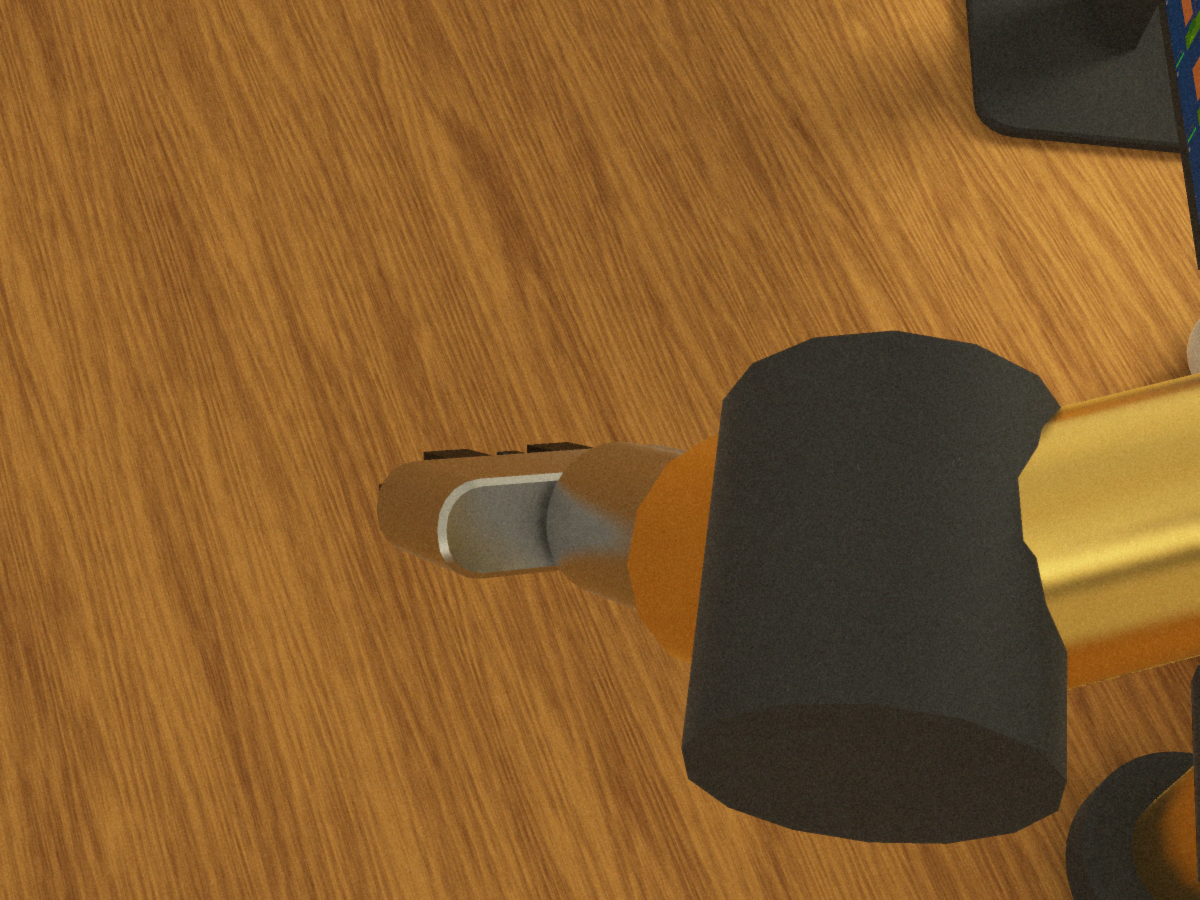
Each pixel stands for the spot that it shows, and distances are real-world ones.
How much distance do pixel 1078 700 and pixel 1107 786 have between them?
7.1 centimetres

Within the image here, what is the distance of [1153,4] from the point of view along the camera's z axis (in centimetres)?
119.4

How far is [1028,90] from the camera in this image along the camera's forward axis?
1205mm

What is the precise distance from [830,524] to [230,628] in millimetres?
624

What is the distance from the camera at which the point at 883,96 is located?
1204mm

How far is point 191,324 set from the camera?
1064 millimetres

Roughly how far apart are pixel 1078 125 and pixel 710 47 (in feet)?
0.83

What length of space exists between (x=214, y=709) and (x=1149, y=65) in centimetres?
76.7

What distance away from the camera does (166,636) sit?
3.163 ft

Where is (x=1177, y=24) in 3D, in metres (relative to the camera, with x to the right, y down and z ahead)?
(0.345, -0.255, 1.058)

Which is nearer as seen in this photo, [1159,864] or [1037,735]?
[1037,735]

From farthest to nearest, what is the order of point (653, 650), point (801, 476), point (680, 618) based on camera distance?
point (653, 650)
point (680, 618)
point (801, 476)

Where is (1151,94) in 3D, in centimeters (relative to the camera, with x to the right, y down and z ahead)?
(37.8, -24.4, 121.3)

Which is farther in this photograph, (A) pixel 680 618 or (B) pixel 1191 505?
(A) pixel 680 618

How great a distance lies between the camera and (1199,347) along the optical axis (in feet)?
3.52

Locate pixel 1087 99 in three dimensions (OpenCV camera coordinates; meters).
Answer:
(0.332, -0.239, 1.206)

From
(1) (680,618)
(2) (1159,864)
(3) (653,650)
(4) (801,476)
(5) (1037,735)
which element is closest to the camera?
(5) (1037,735)

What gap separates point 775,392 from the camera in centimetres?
43.7

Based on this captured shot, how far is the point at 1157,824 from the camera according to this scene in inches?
34.78

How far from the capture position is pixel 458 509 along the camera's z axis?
54.6 centimetres

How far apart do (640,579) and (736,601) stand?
7.4cm

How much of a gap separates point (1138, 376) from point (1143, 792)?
291 millimetres
